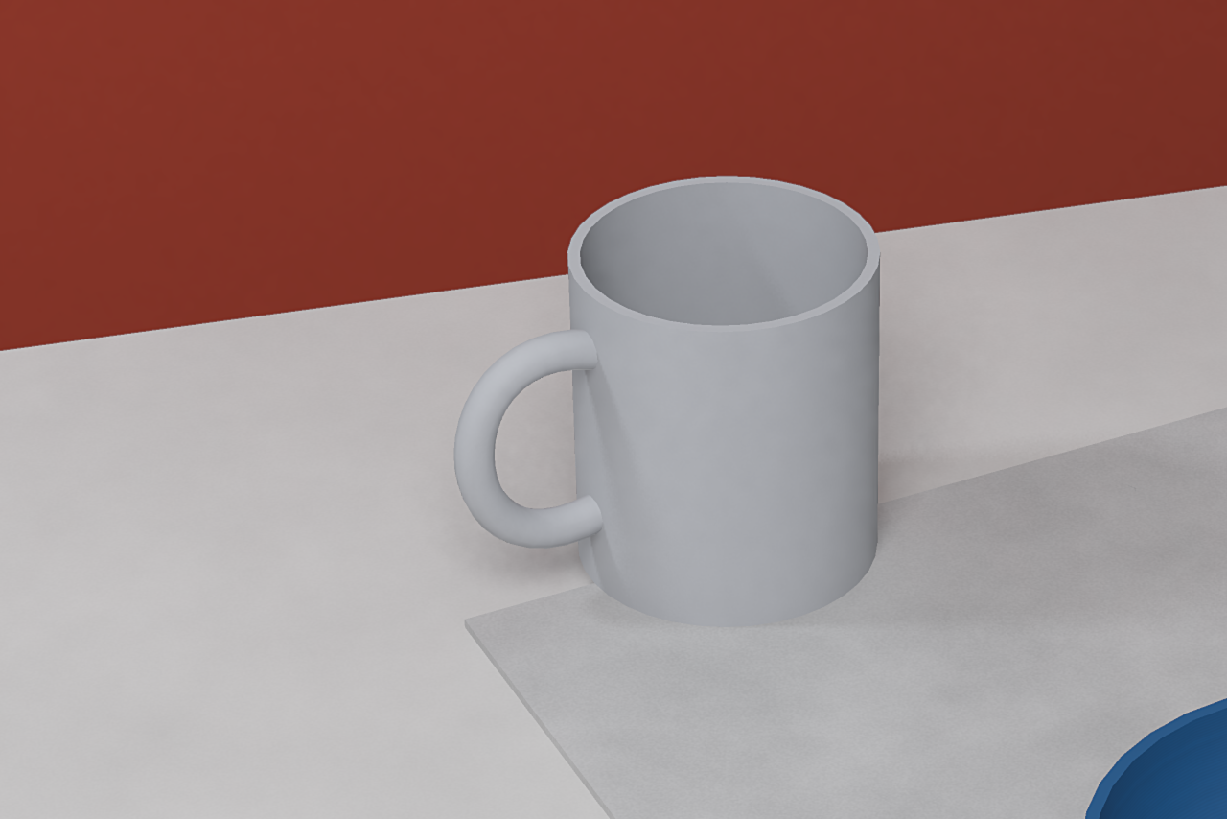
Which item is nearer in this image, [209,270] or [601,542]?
[601,542]

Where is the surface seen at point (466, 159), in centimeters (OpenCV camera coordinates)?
(-5.0, -8.5, 142.5)

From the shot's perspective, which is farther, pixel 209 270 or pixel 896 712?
pixel 209 270

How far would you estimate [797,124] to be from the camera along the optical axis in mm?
1447

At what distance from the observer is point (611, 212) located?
105.0cm

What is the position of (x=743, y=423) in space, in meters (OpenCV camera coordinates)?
(0.031, 0.003, 1.011)

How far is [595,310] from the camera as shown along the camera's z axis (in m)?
1.014

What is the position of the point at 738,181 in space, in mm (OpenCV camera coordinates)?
(32, -58, 1061)

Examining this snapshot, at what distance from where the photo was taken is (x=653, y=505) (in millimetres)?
1030

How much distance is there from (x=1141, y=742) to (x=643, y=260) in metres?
0.211

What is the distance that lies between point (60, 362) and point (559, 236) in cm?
31.9

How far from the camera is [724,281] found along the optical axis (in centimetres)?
107.6

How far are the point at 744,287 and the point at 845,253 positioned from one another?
3.7cm

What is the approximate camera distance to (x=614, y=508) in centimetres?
103.9

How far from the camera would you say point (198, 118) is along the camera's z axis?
1395 mm

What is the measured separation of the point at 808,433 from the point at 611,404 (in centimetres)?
4.9

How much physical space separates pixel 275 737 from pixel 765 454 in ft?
0.451

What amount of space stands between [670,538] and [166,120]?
0.416 m

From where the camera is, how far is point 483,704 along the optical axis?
102.2cm

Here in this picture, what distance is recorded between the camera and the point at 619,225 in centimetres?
105.4

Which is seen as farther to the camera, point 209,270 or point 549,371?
point 209,270
